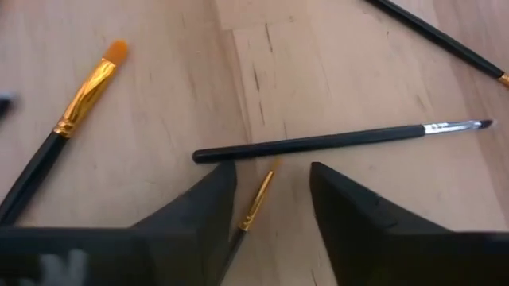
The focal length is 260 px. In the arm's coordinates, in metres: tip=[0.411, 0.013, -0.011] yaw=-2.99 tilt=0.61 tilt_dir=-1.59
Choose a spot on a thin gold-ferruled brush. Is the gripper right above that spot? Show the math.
Thin gold-ferruled brush: pixel (256, 202)
Where the gripper would land: (277, 188)
Offset right in the picture ≈ -0.010 m
Offset up in the picture ≈ -0.006 m
Picture right, in the arm's axes = (cos(yaw), sin(yaw)) = (cos(-2.99), sin(-2.99)) = (-0.989, -0.151)
Picture up, in the arm's axes = (-sin(yaw), cos(yaw)) = (0.151, -0.989)
Move = offset right * picture right + offset up * picture up = -0.010 * (-0.989, -0.151) + (-0.006) * (0.151, -0.989) = (0.009, 0.007) m
Goal = tip + move = (0.411, 0.013) + (0.009, 0.007) = (0.420, 0.020) m
Distance to move = sqrt(0.009^2 + 0.007^2) = 0.011 m
Lined up (within 0.02 m)? 0.011 < 0.02, so yes
